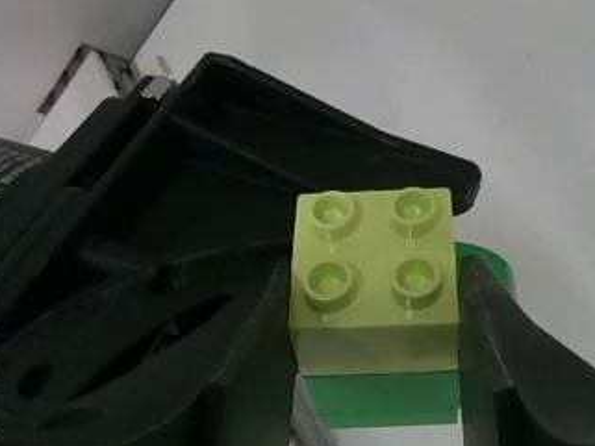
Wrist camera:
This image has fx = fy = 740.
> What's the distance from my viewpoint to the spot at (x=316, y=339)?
5.6 in
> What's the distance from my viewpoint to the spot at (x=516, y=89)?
16.6 in
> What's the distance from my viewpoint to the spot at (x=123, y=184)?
7.3 in
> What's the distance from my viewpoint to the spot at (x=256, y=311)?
4.5 in
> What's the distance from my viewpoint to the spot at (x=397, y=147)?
7.5 in
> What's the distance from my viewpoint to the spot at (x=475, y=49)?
17.5 in
